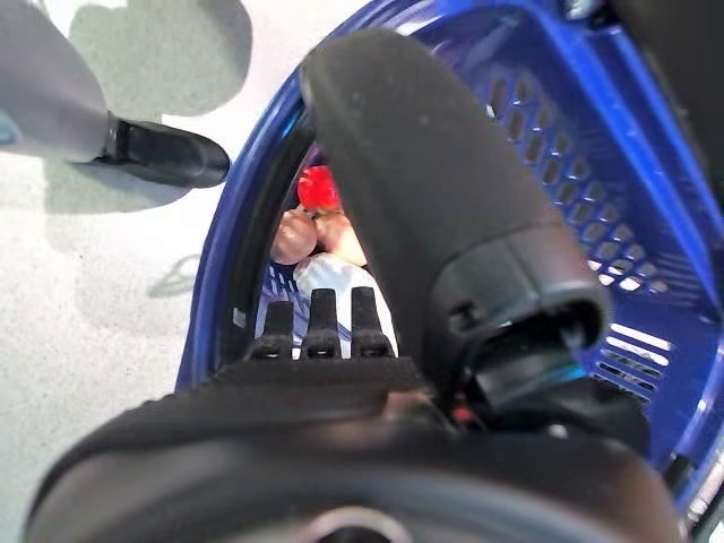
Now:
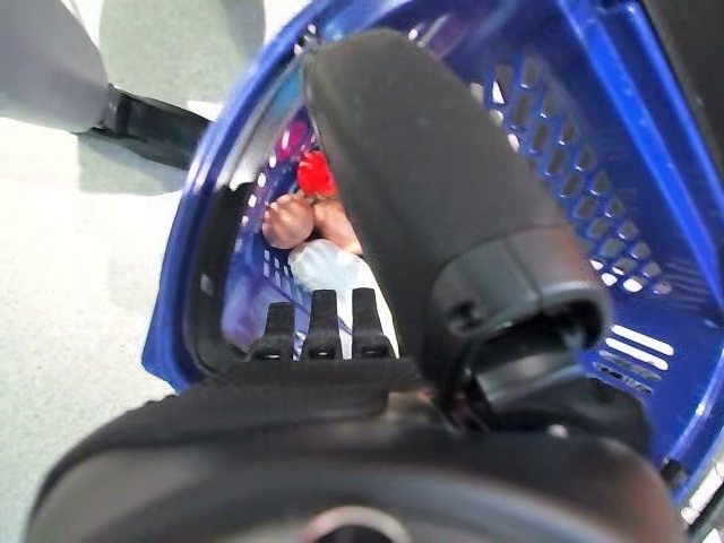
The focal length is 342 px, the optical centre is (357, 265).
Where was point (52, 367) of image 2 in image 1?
[59, 393]
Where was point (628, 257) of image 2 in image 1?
[624, 258]
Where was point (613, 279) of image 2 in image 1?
[610, 279]
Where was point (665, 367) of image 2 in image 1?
[665, 362]
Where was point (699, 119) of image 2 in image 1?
[686, 129]
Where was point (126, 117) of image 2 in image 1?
[125, 142]
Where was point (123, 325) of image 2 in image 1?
[129, 348]
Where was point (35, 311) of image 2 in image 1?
[40, 339]
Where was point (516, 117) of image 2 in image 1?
[510, 131]
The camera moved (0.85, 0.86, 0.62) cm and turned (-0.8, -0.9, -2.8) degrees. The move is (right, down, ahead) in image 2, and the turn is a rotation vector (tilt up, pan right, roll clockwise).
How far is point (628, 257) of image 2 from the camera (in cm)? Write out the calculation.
Same point in image 1: (624, 258)
Lens distortion: small
Corrected for the turn = (624, 258) rotated by (0.8, 0.9, 2.8) degrees = (633, 266)
Parallax in y = 266 − 257 = 9 px, too small to triangulate
Estimated depth ≈ 27.9 cm
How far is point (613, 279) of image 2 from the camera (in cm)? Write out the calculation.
Same point in image 1: (610, 279)
Lens distortion: small
Corrected for the turn = (610, 279) rotated by (0.8, 0.9, 2.8) degrees = (617, 287)
Parallax in y = 287 − 279 = 8 px, too small to triangulate
Estimated depth ≈ 30.7 cm
